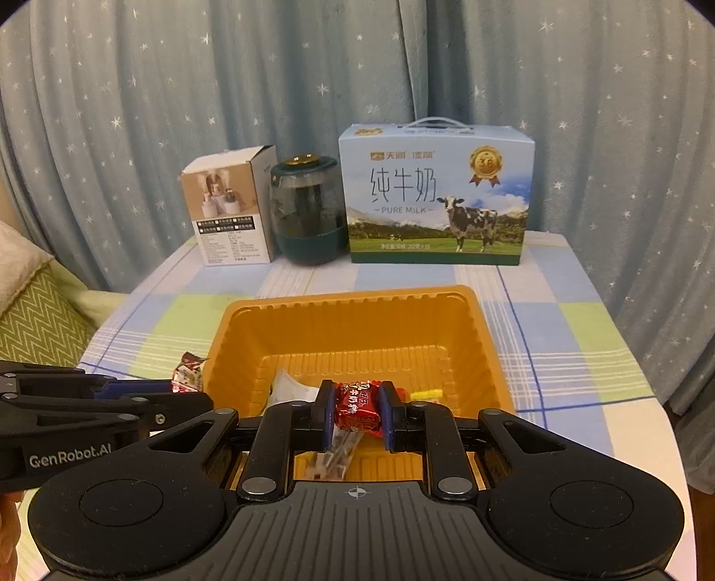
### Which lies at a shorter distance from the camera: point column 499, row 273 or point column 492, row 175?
point column 492, row 175

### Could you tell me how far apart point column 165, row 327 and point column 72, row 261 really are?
~38.6in

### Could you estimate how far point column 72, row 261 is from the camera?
~37.0in

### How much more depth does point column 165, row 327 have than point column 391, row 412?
~13.5in

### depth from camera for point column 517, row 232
~17.8in

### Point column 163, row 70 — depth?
~20.4in

